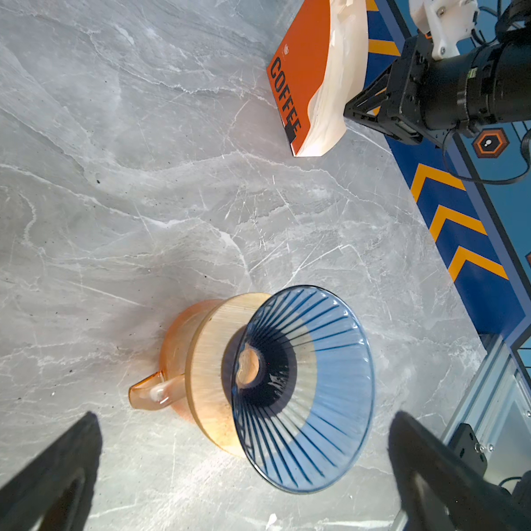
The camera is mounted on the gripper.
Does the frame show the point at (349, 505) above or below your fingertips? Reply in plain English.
The point at (349, 505) appears below the fingertips in the frame.
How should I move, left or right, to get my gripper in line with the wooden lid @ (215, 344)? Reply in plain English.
The lateral correction needed for the wooden lid @ (215, 344) is to the left.
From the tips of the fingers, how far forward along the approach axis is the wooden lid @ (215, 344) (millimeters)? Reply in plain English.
Depth-wise, along the approach, the wooden lid @ (215, 344) lies in front of the fingers by 88 mm.
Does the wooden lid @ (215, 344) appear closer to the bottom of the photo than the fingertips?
No.
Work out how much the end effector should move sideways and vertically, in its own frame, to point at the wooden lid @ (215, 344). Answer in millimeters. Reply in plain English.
Aligning the claw with the wooden lid @ (215, 344) in gripper coordinates takes 19 mm left and 44 mm down.
